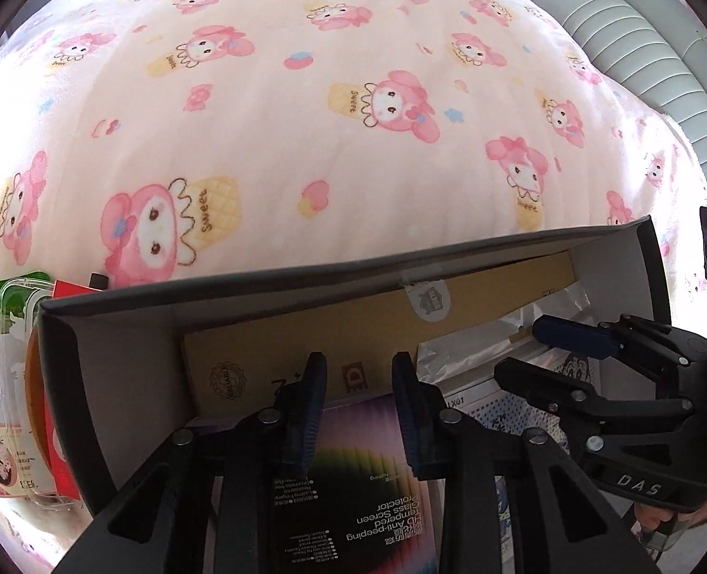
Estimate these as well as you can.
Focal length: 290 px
Tell me how far into the scene pixel <290, 419> sits, measured from the camera.
81mm.
Which of pixel <587, 246> and pixel <573, 418> is at the front, depth-wise?
Pixel <573, 418>.
What is the Euclidean distance between pixel <514, 95> and pixel <290, 419>?
378mm.
Pixel <232, 194> to pixel <430, 163>, how far?
139mm.
